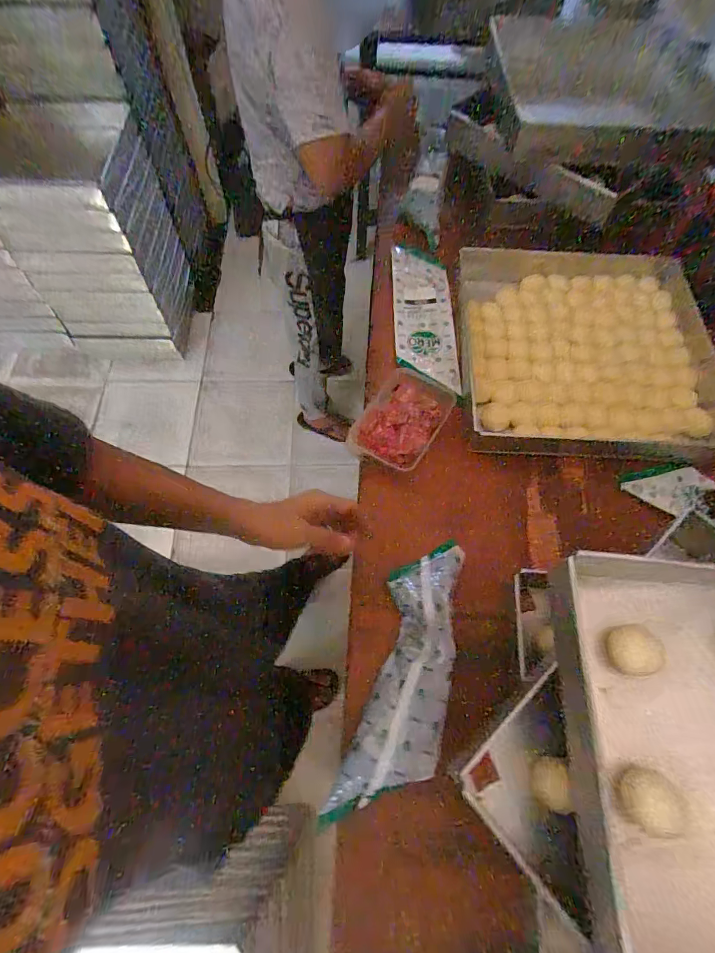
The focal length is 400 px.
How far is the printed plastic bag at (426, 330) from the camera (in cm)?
77.7
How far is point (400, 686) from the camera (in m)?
0.480
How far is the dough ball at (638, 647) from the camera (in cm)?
39.8
